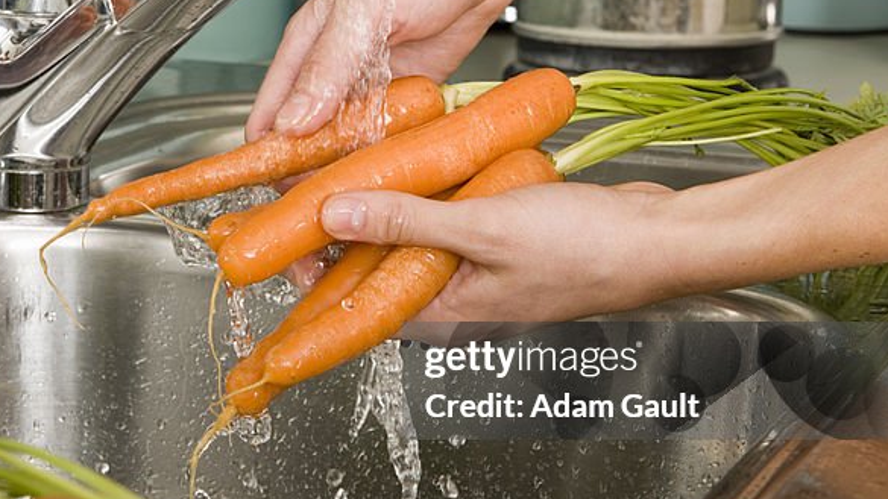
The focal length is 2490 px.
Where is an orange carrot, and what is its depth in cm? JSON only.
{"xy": [261, 156], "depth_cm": 112.9}
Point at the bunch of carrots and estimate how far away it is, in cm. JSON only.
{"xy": [445, 167], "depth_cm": 110.7}
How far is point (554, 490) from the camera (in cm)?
111.2
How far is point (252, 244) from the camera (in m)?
1.076
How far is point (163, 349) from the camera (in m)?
1.163
